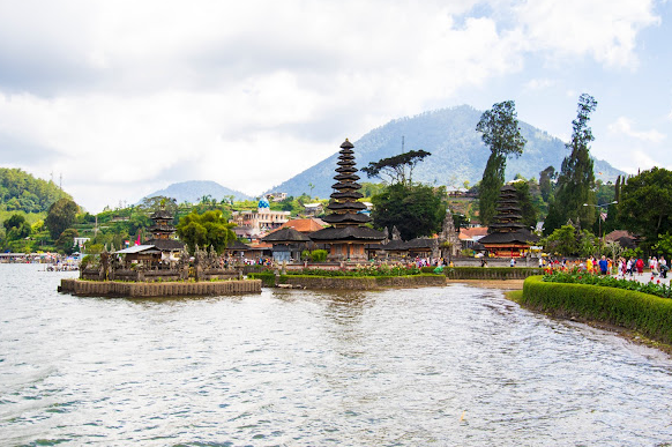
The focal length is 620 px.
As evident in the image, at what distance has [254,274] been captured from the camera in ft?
202

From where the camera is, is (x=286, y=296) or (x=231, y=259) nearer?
(x=286, y=296)

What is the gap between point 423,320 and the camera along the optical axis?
104ft

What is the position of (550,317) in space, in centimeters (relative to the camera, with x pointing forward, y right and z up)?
(3299, 1137, -497)

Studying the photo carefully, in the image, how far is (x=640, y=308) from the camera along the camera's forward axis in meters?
23.5

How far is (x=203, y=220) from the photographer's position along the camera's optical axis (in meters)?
69.2

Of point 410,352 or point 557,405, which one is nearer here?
point 557,405

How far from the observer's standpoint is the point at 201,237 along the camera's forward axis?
66023 mm

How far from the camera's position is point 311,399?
1580 centimetres

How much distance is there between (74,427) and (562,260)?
6524cm

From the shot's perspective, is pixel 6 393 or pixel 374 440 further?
pixel 6 393

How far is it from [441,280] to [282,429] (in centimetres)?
5110

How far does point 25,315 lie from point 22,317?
1.86ft

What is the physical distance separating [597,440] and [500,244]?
68.0 m

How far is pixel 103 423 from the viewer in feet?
45.5

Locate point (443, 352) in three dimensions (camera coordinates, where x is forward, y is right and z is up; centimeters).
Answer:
(2212, 385, -461)

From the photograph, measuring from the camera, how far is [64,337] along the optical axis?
1055 inches

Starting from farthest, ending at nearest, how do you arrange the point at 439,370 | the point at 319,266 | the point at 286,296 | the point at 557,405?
the point at 319,266, the point at 286,296, the point at 439,370, the point at 557,405

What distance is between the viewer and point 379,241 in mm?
77925

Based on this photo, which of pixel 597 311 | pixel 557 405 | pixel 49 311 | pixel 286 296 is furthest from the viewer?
pixel 286 296

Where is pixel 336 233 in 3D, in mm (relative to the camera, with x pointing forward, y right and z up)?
(69241, 64, -1164)

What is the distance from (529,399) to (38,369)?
15.0m

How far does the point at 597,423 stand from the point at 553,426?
1072 millimetres
